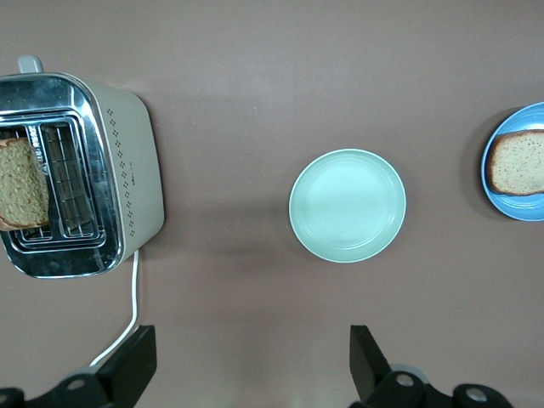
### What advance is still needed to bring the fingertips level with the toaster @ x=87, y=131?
22.6 cm

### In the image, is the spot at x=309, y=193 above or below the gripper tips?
above

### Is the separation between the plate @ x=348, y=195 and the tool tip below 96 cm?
yes

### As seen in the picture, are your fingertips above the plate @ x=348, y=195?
no

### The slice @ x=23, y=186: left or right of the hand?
left

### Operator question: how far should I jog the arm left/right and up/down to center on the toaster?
left 20.7 cm, then up 13.1 cm

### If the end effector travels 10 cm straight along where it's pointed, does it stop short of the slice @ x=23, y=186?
yes

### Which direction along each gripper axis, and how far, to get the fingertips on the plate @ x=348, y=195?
right 13.8 cm, then up 4.7 cm, then forward 41.5 cm

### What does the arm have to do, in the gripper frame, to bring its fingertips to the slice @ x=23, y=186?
left 29.0 cm, then up 6.8 cm, then forward 23.1 cm

